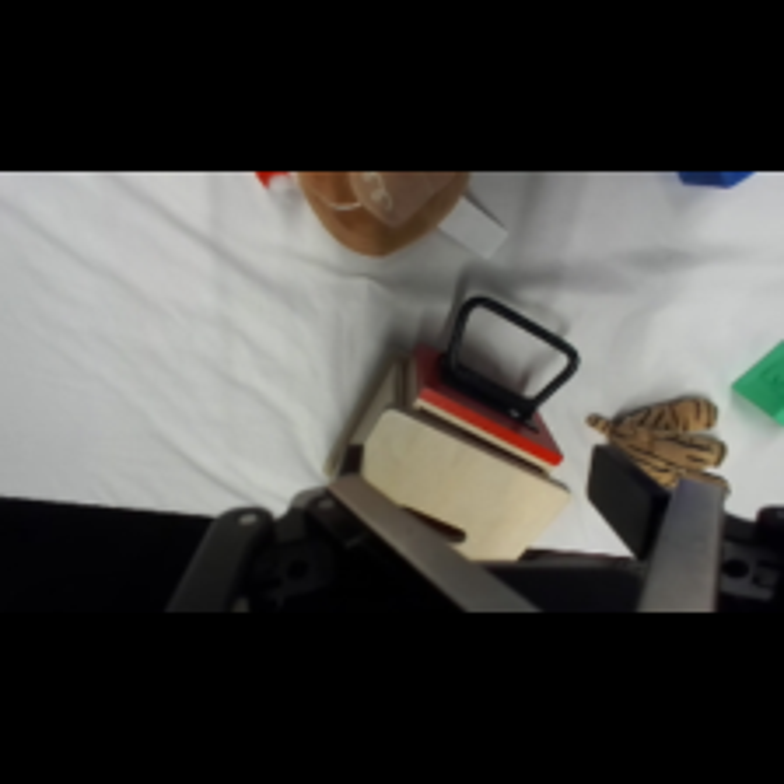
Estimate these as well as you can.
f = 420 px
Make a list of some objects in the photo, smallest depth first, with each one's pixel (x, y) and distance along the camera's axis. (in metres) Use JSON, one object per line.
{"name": "brown plush toy", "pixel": [369, 211], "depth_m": 0.260}
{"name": "red object", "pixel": [533, 442], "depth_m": 0.308}
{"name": "brown plush toy", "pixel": [670, 442], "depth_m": 0.344}

